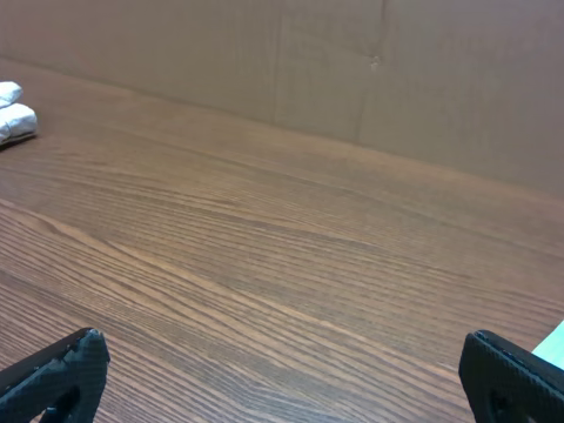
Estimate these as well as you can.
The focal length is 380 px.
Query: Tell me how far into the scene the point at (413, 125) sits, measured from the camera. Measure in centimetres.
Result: 57.8 centimetres
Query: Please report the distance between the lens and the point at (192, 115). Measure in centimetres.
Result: 66.2 centimetres
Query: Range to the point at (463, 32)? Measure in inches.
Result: 19.4 inches
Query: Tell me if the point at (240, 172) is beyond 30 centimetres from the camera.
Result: yes
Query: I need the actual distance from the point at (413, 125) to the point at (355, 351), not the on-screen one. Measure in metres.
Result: 0.397 metres
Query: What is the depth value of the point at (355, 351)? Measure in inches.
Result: 11.7 inches
